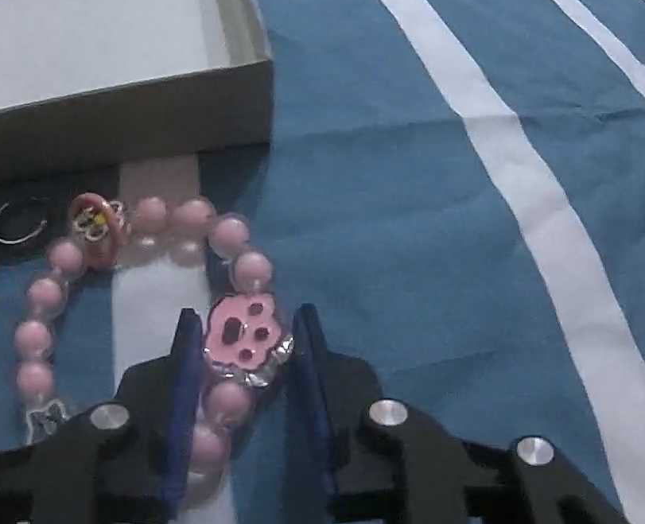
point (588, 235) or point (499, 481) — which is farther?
point (588, 235)

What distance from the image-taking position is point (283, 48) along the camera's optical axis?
203 millimetres

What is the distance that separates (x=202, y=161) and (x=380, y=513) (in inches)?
5.07

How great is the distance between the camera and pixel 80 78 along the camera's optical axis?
0.180 m

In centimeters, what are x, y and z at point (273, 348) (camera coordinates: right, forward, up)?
(-1.2, 12.2, -2.2)

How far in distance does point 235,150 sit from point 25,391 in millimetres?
106

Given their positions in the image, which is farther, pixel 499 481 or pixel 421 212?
pixel 421 212

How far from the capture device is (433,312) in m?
0.139

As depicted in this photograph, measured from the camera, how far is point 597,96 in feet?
0.684

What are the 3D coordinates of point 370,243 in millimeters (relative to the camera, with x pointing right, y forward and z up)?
(15, 150, 5)

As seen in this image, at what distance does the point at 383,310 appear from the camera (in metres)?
0.139

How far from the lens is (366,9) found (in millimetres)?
229

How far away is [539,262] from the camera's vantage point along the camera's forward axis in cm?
15.2

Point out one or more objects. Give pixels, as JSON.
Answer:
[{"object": "pink bead bracelet", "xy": [60, 299]}]

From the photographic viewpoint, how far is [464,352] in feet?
0.438

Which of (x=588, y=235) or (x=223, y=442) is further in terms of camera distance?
(x=588, y=235)

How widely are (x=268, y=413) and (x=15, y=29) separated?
0.777ft

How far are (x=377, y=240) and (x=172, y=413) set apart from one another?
9.0cm
